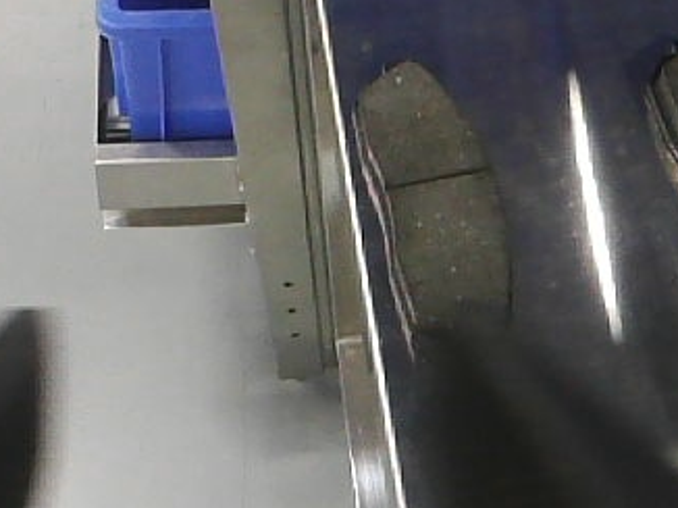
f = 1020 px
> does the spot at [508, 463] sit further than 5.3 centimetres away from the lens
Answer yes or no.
yes
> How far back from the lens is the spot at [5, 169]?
around 124.6 centimetres
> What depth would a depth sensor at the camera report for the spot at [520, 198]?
around 31.9 centimetres
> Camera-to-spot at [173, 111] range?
around 83.5 centimetres
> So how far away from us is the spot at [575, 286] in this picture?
around 30.4 centimetres
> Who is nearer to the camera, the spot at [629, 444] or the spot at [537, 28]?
the spot at [629, 444]
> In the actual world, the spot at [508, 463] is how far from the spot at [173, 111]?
around 76.3 centimetres
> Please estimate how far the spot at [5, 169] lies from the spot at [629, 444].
around 123.8 centimetres
